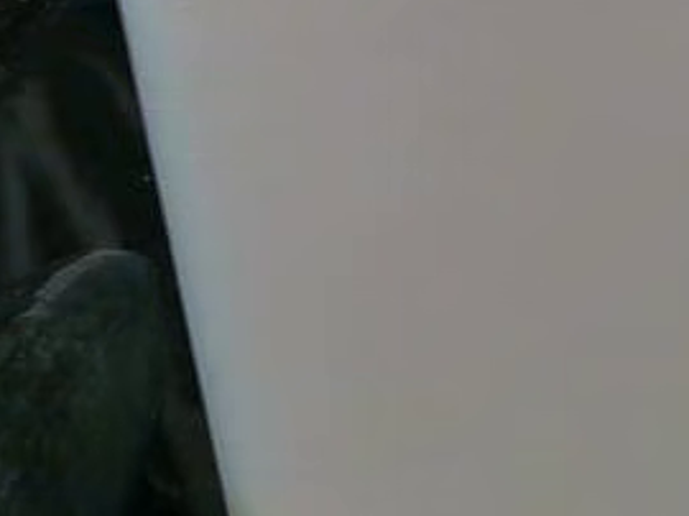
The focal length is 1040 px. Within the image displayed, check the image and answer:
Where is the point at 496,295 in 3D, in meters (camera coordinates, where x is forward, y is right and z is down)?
(0.064, 0.009, 0.002)

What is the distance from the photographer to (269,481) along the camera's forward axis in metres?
0.070

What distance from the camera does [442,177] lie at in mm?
62

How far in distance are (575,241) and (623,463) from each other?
0.016 metres

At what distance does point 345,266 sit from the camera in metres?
0.064

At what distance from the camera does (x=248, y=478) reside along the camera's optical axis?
0.231ft

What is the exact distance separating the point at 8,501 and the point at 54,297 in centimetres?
2.0

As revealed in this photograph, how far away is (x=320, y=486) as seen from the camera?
0.232 feet

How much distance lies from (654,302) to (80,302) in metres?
0.045

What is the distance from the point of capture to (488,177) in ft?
0.201

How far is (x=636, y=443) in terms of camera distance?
0.067 meters

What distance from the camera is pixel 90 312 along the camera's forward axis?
8.4 centimetres

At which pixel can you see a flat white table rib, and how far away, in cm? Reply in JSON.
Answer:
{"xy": [483, 154], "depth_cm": 6.1}

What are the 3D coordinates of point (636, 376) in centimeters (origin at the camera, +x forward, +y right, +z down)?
(6.5, 1.8, 0.7)
